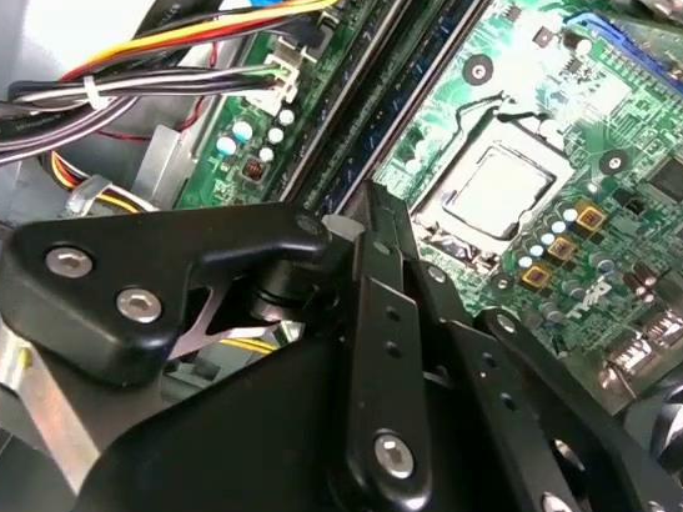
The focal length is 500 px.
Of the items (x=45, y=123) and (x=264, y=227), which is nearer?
(x=264, y=227)

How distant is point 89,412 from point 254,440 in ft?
0.07

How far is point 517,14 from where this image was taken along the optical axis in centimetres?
17.9

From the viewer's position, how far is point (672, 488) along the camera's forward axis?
0.09 metres

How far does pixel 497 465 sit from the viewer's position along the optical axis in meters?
0.07

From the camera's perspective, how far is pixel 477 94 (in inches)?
7.70

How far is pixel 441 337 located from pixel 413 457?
0.132 ft

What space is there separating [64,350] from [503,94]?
182 mm

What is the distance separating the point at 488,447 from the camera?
0.245 feet

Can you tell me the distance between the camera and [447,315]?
11.0 cm

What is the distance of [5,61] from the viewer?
20.5 cm

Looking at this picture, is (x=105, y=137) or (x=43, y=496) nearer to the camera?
(x=105, y=137)

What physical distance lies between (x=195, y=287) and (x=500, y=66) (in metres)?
0.16

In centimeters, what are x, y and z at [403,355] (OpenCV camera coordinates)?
(1.0, 1.7, 8.3)

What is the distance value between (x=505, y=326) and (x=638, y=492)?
44 mm

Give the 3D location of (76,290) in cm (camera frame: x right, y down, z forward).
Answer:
(-3.7, 0.5, 6.8)

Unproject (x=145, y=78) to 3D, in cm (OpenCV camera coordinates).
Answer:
(-5.7, -5.1, 14.1)

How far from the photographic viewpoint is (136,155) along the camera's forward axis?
0.22m

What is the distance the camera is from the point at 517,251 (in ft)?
0.77

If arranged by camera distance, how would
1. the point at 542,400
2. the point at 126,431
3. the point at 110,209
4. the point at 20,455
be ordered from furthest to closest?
the point at 20,455 > the point at 110,209 > the point at 542,400 > the point at 126,431

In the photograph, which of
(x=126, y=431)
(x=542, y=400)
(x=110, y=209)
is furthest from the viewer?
(x=110, y=209)

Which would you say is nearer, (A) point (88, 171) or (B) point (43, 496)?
(A) point (88, 171)
